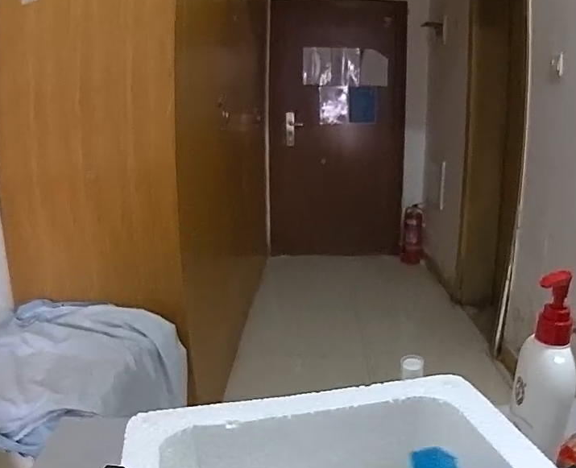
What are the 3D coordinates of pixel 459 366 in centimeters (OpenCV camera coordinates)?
(77.2, 58.8, 208.1)

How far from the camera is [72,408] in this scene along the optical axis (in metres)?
0.947

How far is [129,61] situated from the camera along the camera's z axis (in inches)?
49.21

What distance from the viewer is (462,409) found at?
0.220 m

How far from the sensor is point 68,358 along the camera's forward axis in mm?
1129

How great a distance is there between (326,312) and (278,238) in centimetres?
125.3

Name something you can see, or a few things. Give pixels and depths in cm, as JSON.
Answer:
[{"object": "light blue cloth", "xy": [61, 376], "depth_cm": 105.8}]

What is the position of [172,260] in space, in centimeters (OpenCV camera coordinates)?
(-32.3, 6.8, 136.8)

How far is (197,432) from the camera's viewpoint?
0.218m

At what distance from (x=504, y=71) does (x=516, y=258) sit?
3.763ft

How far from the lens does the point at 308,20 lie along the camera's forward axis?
358.4cm

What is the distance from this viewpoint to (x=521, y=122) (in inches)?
77.60

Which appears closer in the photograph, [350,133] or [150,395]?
[150,395]

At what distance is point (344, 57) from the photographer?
3.631 m

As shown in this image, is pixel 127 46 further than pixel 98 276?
No

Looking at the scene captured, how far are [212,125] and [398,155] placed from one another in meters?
2.300

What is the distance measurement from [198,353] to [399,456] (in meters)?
1.352

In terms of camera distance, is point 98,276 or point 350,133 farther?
point 350,133
